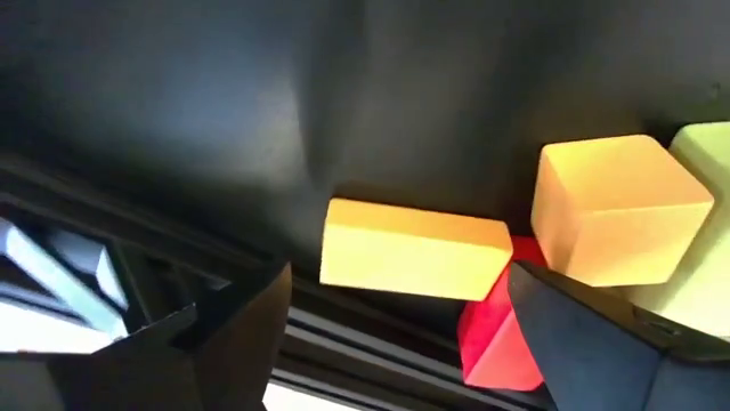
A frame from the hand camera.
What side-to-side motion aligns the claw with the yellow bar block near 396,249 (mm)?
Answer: 1 mm to the left
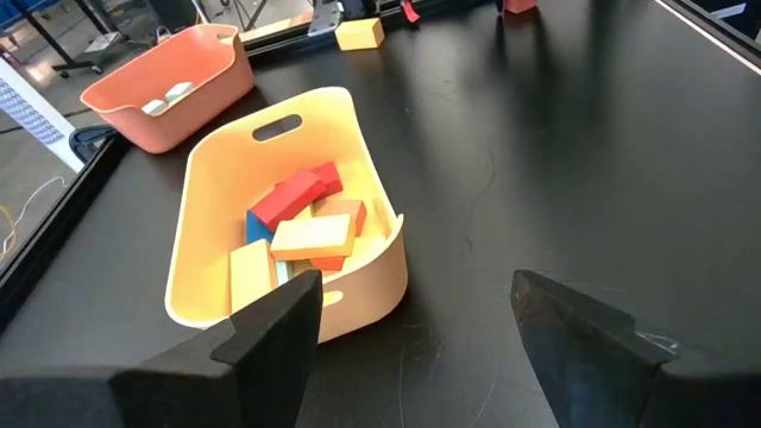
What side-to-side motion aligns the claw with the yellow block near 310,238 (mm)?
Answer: 65 mm to the left
